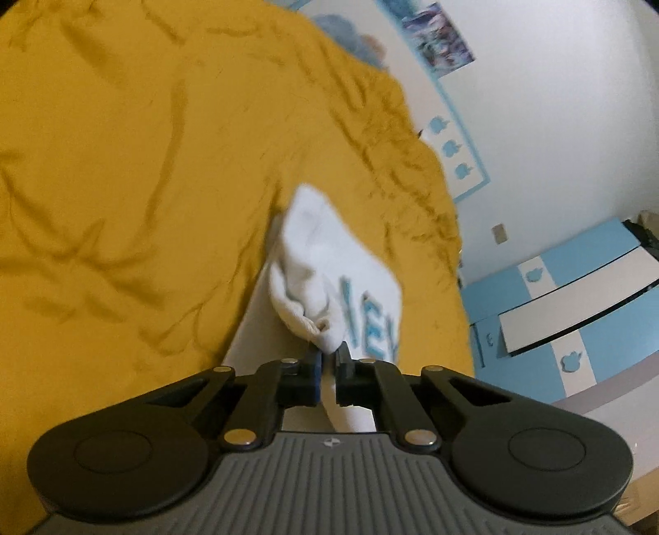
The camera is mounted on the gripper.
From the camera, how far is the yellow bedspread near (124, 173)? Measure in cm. ~17.6 centimetres
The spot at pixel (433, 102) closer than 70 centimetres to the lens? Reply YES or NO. NO
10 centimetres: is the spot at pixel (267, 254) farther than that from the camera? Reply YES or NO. YES
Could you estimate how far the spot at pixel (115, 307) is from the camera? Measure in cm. ~14.5 centimetres
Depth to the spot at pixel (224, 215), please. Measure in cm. ~26.2 centimetres
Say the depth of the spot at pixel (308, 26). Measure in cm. ~77.9 centimetres
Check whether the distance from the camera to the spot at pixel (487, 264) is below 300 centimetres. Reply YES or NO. YES
